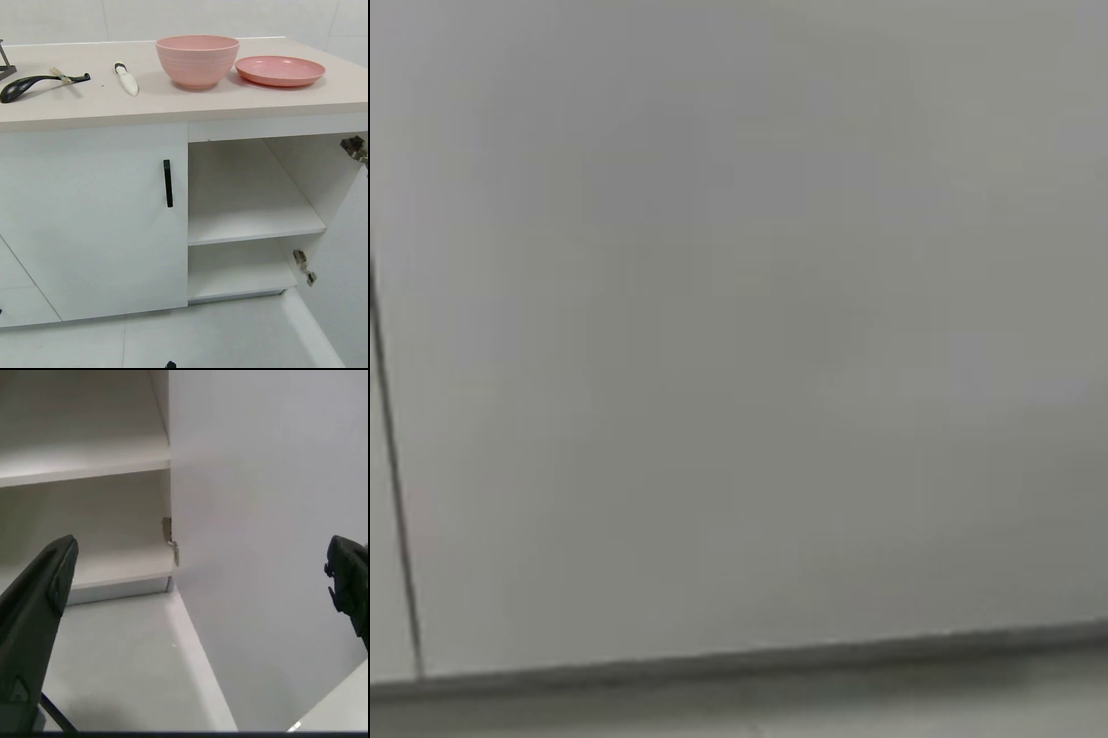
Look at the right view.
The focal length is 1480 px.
What's the z-distance of the closed cabinet door @ (956,74) from the camera?
Answer:
Depth: 47.2 centimeters.
What's the z-distance of the spot at pixel (466,542) from the camera?
Answer:
Depth: 59.9 centimeters.
What's the z-distance of the spot at pixel (862,550) from the camera?
Answer:
Depth: 65.2 centimeters.
What's the z-distance of the spot at pixel (390,694) from the camera?
Answer:
Depth: 75.7 centimeters.
What's the z-distance of the spot at pixel (1033,361) from the camera?
Answer:
Depth: 57.9 centimeters.
What's the z-distance of the spot at pixel (1043,209) from the camera?
Answer:
Depth: 52.1 centimeters.
Work out how far the spot at pixel (799,294) is from the camera's viewpoint.
Answer:
About 53.0 centimeters.
